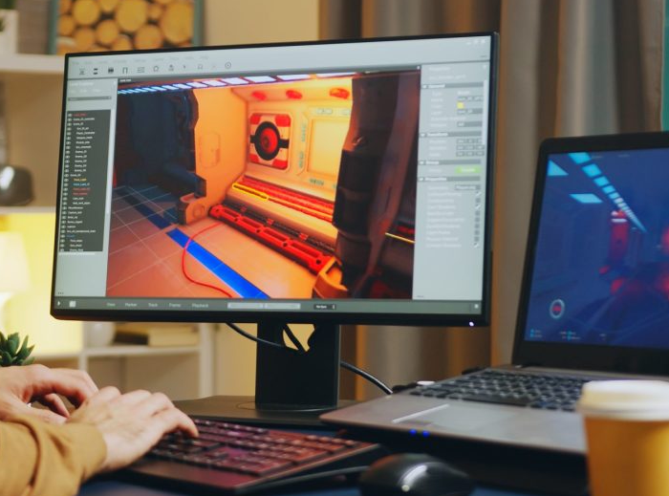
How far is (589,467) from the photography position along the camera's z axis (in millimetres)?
978

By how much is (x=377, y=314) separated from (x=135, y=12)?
2.08m

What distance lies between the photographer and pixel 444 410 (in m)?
1.28

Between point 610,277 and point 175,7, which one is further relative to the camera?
point 175,7

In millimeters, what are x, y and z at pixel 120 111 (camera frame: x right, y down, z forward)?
(-270, -173, 1617)

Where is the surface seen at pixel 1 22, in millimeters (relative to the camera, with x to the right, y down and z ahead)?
(-810, -548, 3098)

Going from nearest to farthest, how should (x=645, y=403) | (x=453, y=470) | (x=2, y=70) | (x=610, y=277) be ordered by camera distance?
(x=645, y=403) → (x=453, y=470) → (x=610, y=277) → (x=2, y=70)

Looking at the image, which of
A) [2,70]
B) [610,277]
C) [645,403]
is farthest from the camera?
[2,70]

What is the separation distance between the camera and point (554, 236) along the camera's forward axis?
4.85 feet

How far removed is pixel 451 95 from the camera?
1491 mm

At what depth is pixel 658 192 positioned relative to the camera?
1.39m

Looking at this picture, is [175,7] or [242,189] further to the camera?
[175,7]

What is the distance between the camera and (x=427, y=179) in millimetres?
1491

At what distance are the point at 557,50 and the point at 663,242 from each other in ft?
3.11

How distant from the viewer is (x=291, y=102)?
155cm

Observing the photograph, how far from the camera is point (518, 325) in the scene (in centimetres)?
149

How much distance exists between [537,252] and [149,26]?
211cm

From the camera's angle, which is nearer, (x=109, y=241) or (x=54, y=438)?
(x=54, y=438)

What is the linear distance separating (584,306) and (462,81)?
29cm

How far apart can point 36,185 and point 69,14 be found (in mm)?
459

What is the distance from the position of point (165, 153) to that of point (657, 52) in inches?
35.3

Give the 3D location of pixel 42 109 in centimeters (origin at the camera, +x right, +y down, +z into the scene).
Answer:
(-75, -36, 329)

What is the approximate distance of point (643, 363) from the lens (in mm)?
1361
